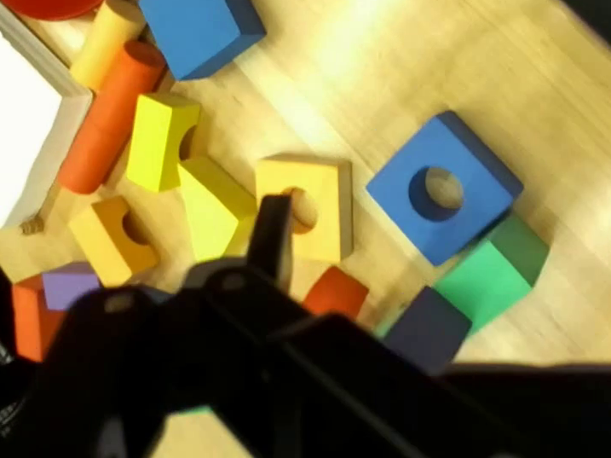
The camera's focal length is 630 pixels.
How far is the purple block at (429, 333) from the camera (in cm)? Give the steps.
Actual span ≈ 4.0 cm
Edge pixels: (403, 311), (455, 355)
Span in pixels = √((455 - 403)² + (355 - 311)²) = 68 px
Distance from the camera = focal length · actual span / span in pixels = 630 · 4.0 / 68 = 37.1 cm
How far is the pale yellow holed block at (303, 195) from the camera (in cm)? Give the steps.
Actual span ≈ 8.3 cm
Edge pixels: (303, 155), (303, 259)
Span in pixels = 259 - 155 = 104 px
Distance from the camera = focal length · actual span / span in pixels = 630 · 8.3 / 104 = 50.3 cm
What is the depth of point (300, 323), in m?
0.097
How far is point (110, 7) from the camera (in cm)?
52.8
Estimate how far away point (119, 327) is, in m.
0.099
